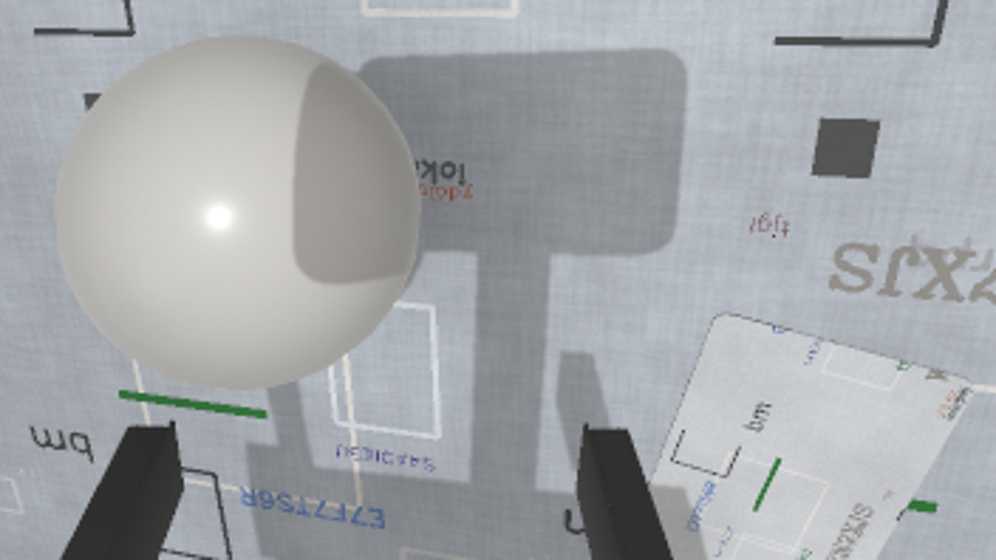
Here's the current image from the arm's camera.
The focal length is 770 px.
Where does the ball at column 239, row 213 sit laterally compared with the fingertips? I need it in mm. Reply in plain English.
Lining my fingers up with the ball at column 239, row 213 takes a sideways move of 20 millimetres to the left.
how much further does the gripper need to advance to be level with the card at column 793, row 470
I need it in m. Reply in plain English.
Looking down the gripper's axis, the fingertips are behind the card at column 793, row 470 by 0.037 metres.
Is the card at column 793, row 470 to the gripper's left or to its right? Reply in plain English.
To reach the card at column 793, row 470, the hand has to go right.
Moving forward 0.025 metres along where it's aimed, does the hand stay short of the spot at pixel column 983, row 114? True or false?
True.
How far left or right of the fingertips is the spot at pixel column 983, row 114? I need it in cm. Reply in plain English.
Measured left/right from the fingertips, the spot at pixel column 983, row 114 sits 11.0 centimetres to the right.
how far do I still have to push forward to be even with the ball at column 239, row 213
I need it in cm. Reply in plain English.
For the fingertips to be even with the ball at column 239, row 213, the arm must advance 0.7 centimetres.
